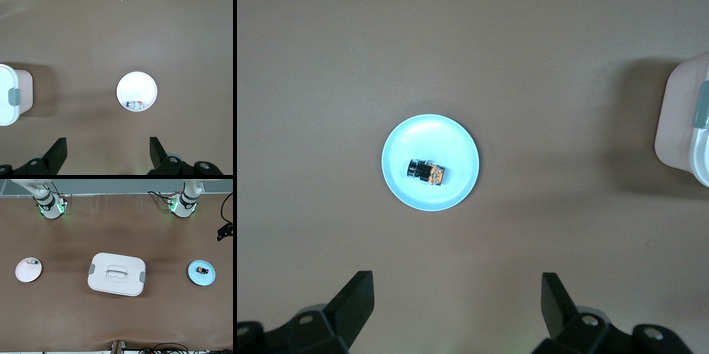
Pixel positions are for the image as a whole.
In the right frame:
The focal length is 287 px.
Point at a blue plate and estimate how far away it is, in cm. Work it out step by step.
Location: (459, 144)
Edges: (381, 163), (479, 163)
Size in pixels = 479 - 381 = 98 px
True size ≈ 18.7 cm
Distance = focal length * true size / size in pixels = 287 * 18.7 / 98 = 54.8 cm
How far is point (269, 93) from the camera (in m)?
0.544
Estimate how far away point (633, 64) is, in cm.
52.7
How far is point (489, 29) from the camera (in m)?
0.519
